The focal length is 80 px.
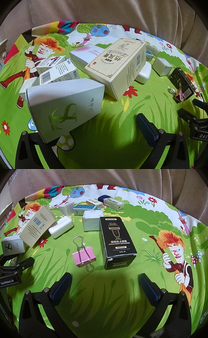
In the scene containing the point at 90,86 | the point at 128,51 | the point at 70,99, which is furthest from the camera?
the point at 128,51

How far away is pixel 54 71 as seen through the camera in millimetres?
116

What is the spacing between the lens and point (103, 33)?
0.356m

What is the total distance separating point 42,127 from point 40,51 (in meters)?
0.262

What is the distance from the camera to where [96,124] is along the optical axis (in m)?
0.102

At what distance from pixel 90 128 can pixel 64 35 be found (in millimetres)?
390

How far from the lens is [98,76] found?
94mm

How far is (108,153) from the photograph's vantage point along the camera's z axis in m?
0.075

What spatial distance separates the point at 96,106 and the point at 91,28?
0.425 meters

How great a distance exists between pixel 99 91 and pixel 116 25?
405 millimetres

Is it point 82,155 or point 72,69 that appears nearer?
point 82,155

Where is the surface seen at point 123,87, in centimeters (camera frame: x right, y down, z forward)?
(2.7, 0.4, 11.1)

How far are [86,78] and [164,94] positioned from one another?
0.535ft

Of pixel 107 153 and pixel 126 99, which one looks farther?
pixel 126 99

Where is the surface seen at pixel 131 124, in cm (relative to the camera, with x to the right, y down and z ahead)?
(4.1, 5.7, 10.3)

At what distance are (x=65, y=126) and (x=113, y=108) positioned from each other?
0.077 metres

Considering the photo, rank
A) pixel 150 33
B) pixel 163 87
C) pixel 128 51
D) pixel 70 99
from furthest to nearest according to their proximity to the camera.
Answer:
pixel 150 33
pixel 163 87
pixel 128 51
pixel 70 99

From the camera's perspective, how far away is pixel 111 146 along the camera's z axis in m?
0.082

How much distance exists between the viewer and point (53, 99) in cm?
4.7

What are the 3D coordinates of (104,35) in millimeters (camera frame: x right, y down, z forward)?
(3, -250, 357)

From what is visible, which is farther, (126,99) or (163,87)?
(163,87)

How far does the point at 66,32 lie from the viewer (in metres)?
0.318

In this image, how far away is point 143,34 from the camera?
12.84 inches
